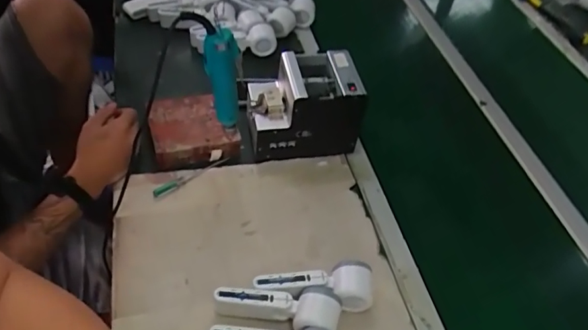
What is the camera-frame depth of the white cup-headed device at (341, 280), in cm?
67.2
